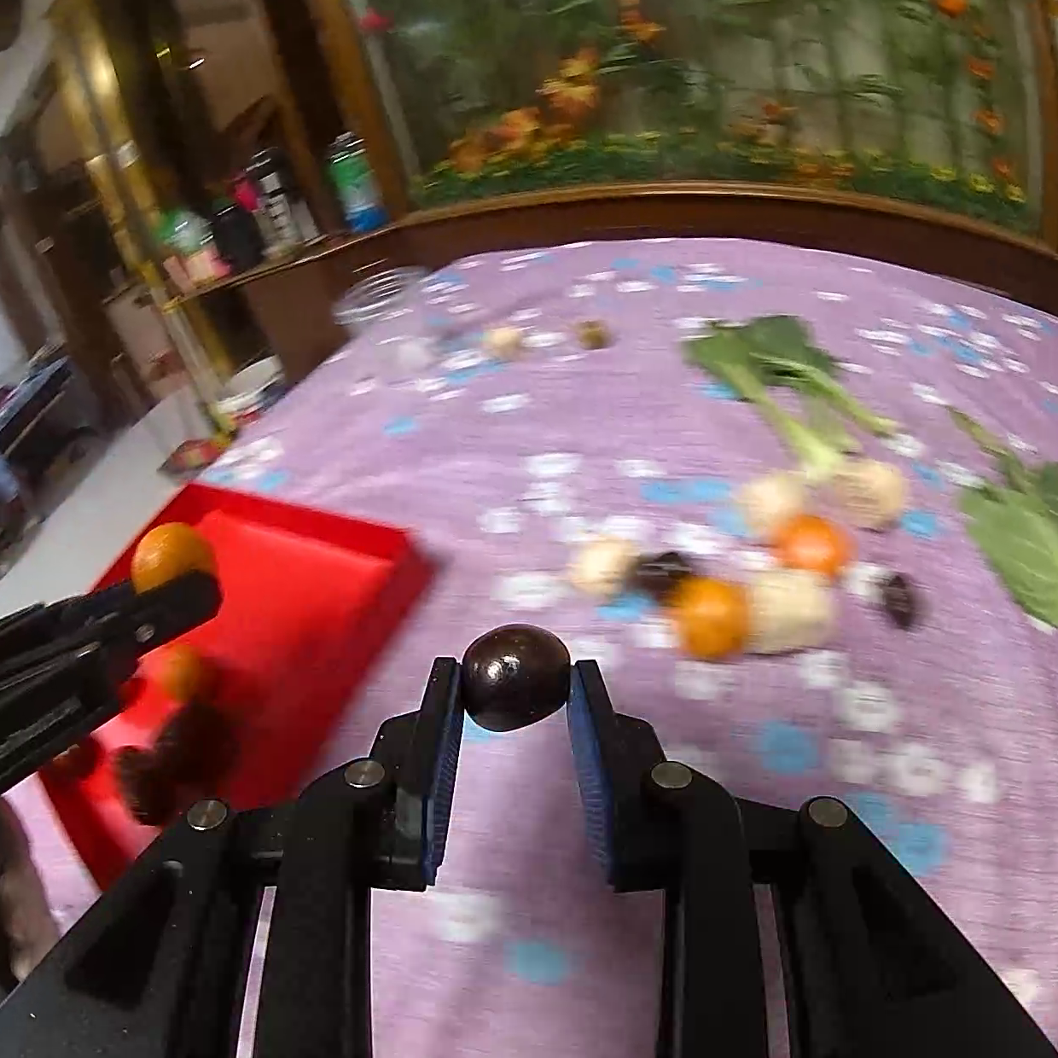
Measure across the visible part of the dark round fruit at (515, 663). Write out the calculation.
Real span ≈ 2.4 cm
Opposite edges: (515, 624), (515, 729)
Span in pixels = 729 - 624 = 105 px
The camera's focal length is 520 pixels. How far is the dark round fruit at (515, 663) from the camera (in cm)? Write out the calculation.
Depth = focal length × real span / span in pixels = 520 × 2.4 / 105 = 11.9 cm
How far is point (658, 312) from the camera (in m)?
0.436
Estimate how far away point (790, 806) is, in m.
0.151
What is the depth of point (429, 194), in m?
1.247
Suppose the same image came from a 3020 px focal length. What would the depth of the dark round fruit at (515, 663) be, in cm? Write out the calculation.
Depth = focal length × real span / span in pixels = 3020 × 2.4 / 105 = 69.0 cm
